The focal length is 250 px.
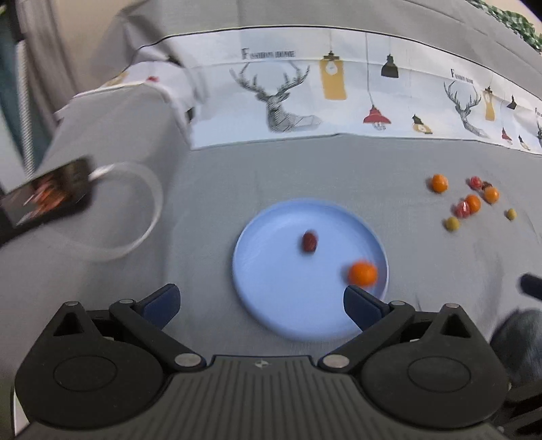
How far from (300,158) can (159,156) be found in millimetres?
257

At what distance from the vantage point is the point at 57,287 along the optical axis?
0.490 ft

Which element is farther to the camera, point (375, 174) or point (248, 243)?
point (375, 174)

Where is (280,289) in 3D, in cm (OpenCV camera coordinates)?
(2.0, 7.8, 30.0)

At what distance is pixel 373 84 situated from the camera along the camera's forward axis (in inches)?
20.74

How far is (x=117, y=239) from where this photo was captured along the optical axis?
210 mm

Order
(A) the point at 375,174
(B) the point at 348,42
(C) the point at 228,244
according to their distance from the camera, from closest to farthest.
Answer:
(C) the point at 228,244
(A) the point at 375,174
(B) the point at 348,42

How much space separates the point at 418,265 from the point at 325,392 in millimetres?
337

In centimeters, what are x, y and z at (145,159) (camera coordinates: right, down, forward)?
(-15.1, -8.4, 28.9)

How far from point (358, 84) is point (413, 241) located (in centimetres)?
42.2

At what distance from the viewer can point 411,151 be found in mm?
475

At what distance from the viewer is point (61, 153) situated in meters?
0.23

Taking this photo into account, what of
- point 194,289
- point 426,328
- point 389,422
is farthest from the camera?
point 194,289

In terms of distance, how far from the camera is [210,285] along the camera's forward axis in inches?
12.17

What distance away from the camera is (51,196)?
18.1 cm

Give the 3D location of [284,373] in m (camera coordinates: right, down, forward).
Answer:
(0.005, 0.037, 0.055)

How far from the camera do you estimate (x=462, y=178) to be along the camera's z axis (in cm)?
42.3

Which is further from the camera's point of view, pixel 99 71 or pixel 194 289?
pixel 99 71

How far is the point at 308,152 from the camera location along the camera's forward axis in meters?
0.47

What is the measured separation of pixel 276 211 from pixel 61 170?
0.28m

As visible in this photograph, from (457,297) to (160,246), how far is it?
0.42 meters

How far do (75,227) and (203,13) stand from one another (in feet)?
1.74

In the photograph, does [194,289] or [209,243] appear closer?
[194,289]
